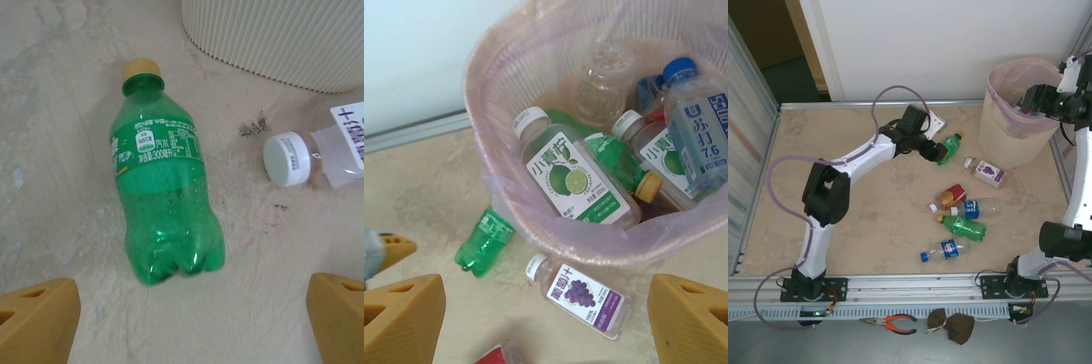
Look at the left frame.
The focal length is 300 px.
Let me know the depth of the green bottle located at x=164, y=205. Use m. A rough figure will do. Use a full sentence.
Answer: The z-distance from the camera to the green bottle located at x=164, y=205 is 0.17 metres.
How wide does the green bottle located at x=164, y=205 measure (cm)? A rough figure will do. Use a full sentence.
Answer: The green bottle located at x=164, y=205 measures 6 centimetres across.
